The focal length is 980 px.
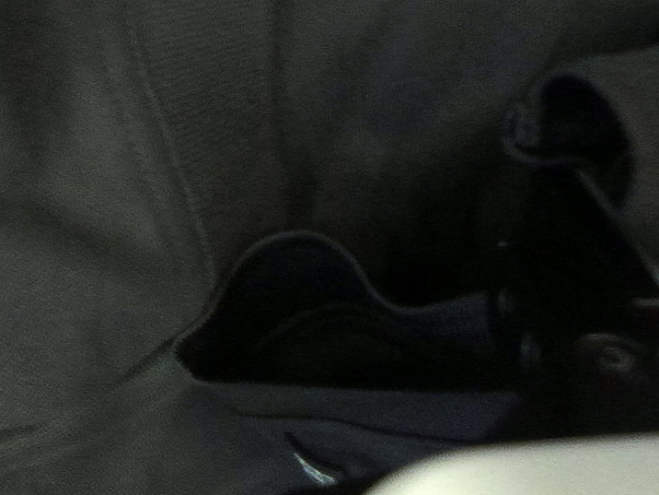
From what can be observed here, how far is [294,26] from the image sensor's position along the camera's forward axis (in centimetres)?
19.1

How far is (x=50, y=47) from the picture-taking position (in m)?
0.160

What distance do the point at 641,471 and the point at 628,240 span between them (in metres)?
0.058

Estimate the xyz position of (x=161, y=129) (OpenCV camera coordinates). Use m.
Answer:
(-0.031, -0.022, 0.177)

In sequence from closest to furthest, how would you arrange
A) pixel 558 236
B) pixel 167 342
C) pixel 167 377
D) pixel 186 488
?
pixel 558 236, pixel 167 342, pixel 167 377, pixel 186 488

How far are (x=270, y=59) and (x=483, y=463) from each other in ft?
0.407

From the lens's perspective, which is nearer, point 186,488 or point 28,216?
point 28,216

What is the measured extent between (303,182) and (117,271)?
0.176ft

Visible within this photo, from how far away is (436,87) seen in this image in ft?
0.707

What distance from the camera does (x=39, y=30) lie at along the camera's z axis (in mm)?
157

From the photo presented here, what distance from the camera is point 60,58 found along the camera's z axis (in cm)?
16.2

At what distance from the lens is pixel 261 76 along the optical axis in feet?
0.619

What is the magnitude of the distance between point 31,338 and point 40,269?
1.4 centimetres

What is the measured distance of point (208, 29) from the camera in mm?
177

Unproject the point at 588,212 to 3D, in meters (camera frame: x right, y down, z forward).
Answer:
(0.035, -0.005, 0.139)

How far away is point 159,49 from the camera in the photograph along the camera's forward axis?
173mm

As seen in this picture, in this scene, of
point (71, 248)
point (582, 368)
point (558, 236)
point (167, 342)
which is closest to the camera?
point (582, 368)

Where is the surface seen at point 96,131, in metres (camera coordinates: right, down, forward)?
(-0.042, -0.021, 0.170)

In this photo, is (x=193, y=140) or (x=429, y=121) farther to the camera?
(x=429, y=121)

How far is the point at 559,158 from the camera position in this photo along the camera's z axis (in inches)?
6.26

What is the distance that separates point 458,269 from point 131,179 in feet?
0.342

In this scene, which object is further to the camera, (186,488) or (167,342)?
(186,488)
